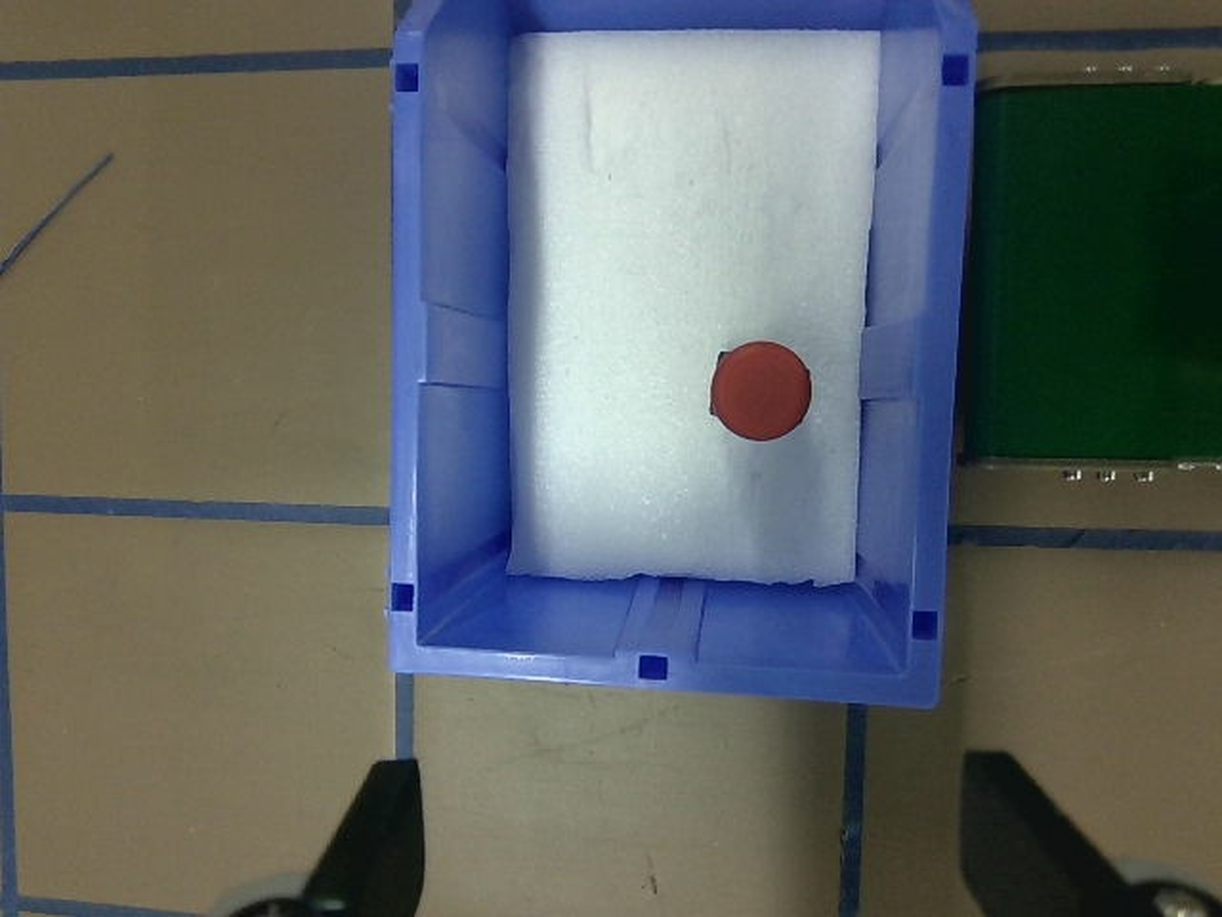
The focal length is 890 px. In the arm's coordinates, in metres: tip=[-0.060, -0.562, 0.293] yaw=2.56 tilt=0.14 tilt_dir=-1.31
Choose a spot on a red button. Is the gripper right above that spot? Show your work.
Red button: at (760, 381)
Spot straight below the gripper: (704, 568)
Offset right in the image ≈ 0.024 m
Offset up in the image ≈ 0.084 m
Image right, in the arm's axes = (cos(yaw), sin(yaw)) = (cos(2.56), sin(2.56)) = (-0.836, 0.549)
Image up, in the arm's axes = (-sin(yaw), cos(yaw)) = (-0.549, -0.836)
Move = offset right * image right + offset up * image up = 0.024 * (-0.836, 0.549) + 0.084 * (-0.549, -0.836) = (-0.066, -0.057) m
Goal = tip + move = (-0.060, -0.562) + (-0.066, -0.057) = (-0.126, -0.619) m
Length of the move = sqrt((-0.066)^2 + (-0.057)^2) = 0.087 m
Lined up (within 0.02 m)? 0.087 >= 0.02, so no
